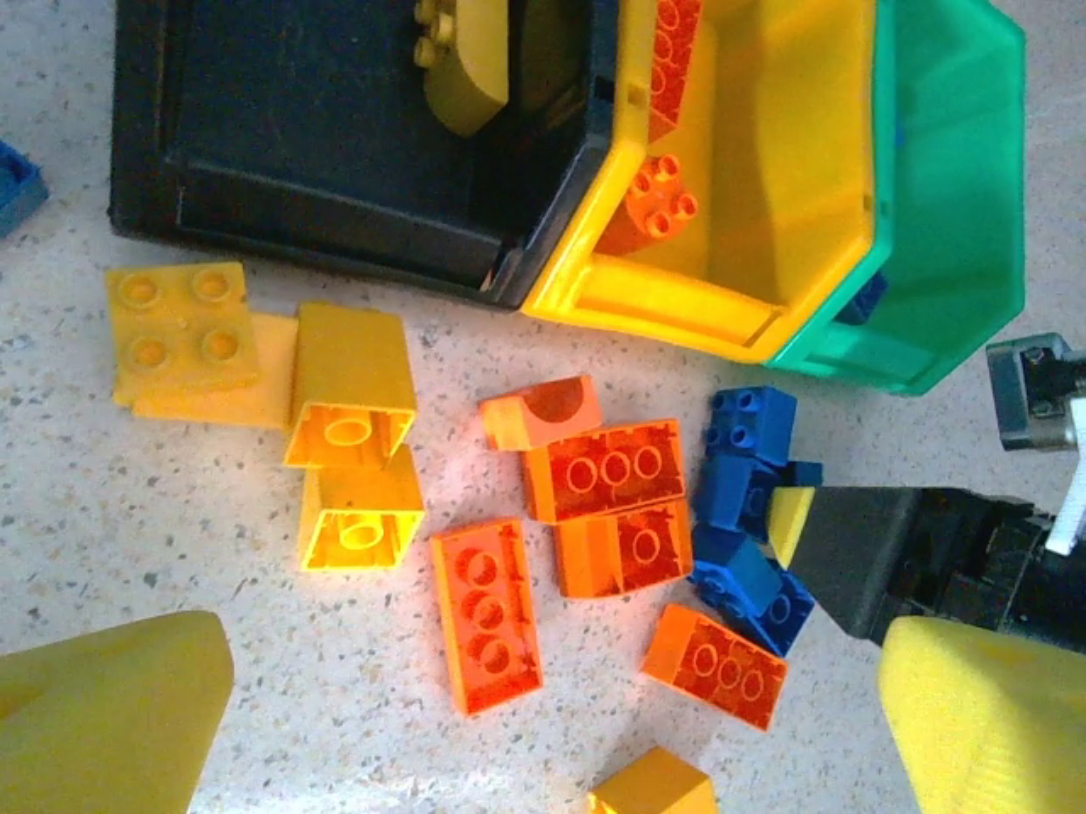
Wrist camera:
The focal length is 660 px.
- Guess the length of the yellow lego @ (352, 406). Round it. Answer in a sentence.
- It's 2 in long.
- How much distance lies between the orange-red studded plastic brick @ (487, 619) and the yellow brick @ (360, 509), point to point? Round it. Tell me briefly.
- Just about 3 in.
- Which is further into the scene, the yellow brick @ (360, 509) or the yellow plastic bin? Answer in a sentence.
- That's the yellow plastic bin.
